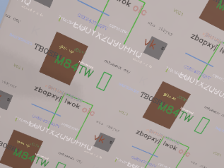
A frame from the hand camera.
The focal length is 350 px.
<question>Distance from camera to the book at pixel (123, 84): does it exceed 0.08 m? (Y/N)</question>
<answer>Y.</answer>
<question>What's the range from the camera to the surface at (192, 8)? In m, please.</question>
<answer>0.164 m.</answer>
<question>What's the depth of the surface at (100, 35) in this frame? In m, please.</question>
<answer>0.168 m.</answer>
<question>How far back from the lens is the surface at (155, 120)? In m, please.</question>
<answer>0.184 m.</answer>
<question>I want to know how far the surface at (95, 155) is from the camera. In m, please.</question>
<answer>0.191 m.</answer>
<question>So how far away from us is the surface at (152, 83) in this picture? In m, please.</question>
<answer>0.177 m.</answer>
<question>Estimate the camera's range to the surface at (156, 147). In m, please.</question>
<answer>0.190 m.</answer>
